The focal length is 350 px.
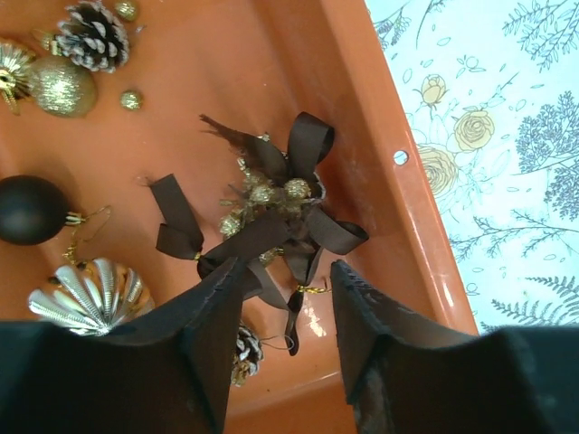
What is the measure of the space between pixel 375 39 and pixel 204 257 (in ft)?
0.49

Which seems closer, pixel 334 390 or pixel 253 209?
pixel 253 209

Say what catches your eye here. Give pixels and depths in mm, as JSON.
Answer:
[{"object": "gold glitter ball", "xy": [59, 86], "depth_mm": 216}, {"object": "black ball", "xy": [27, 209], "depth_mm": 222}, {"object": "orange tray", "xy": [380, 135], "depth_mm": 141}, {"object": "brown ribbon bow ornament", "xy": [281, 199], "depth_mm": 188}, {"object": "gold fluted ornament", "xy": [86, 290], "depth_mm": 208}, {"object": "pine cone", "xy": [95, 36], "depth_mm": 207}]

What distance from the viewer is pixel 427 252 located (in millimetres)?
150

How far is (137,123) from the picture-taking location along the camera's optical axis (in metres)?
0.24

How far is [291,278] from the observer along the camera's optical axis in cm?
25.9

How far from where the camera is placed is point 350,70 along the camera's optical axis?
138 millimetres

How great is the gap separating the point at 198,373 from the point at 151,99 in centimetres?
21.8

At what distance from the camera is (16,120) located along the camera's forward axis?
24.7 centimetres

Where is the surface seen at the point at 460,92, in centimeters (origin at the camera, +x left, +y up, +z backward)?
(-11.4, 8.6, -23.6)

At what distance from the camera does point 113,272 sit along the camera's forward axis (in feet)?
0.74

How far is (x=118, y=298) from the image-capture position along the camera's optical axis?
216 millimetres

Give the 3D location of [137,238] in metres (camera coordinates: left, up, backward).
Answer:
(0.114, -0.013, -0.260)

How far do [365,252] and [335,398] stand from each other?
115mm

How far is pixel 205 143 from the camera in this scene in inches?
9.62

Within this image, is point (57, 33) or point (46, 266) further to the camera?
point (46, 266)

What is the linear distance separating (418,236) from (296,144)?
0.08 metres

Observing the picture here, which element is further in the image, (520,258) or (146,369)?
(520,258)
